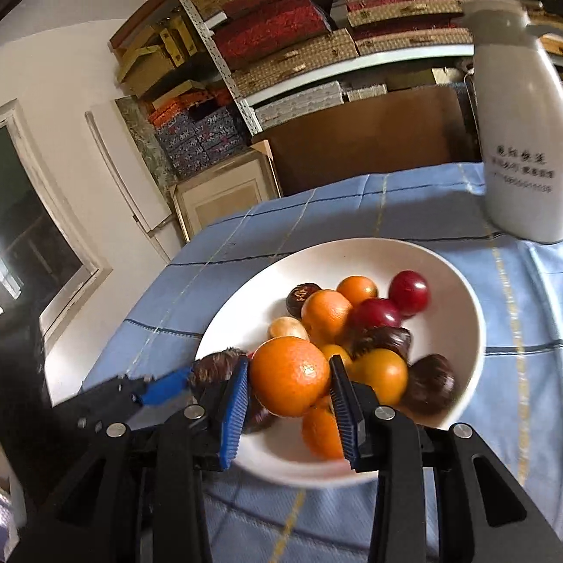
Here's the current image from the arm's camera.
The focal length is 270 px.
- Suppose the orange near (289, 372) slid a tiny bit left within the picture. Would its on-screen distance from the dark brown fruit near (429, 392) grow?
- Yes
- If every pixel's y is replaced by the image height minus y, which side of the orange near (289, 372) does the dark brown fruit near (429, 392) land on, left or right?
- Right
